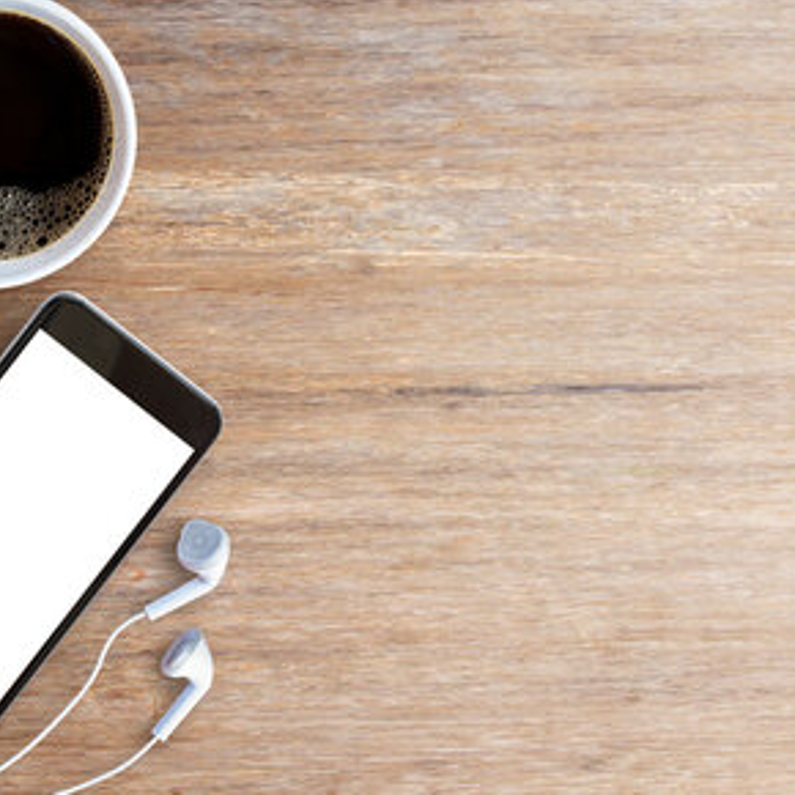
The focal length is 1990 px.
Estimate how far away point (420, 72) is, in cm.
63.7
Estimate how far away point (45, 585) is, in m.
0.628
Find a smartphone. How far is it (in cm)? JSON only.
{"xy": [6, 524], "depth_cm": 62.4}
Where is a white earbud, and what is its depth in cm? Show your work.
Position in the image: (193, 673)
Edge pixels: (165, 738), (198, 631)
Span in the image = √((198 − 165)² + (738 − 631)²) = 112 px
Physical span ≈ 3.5 cm
Depth = focal length × physical span ÷ span in the image = 1990 × 3.5 ÷ 112 = 62.2 cm
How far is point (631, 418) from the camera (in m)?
0.649
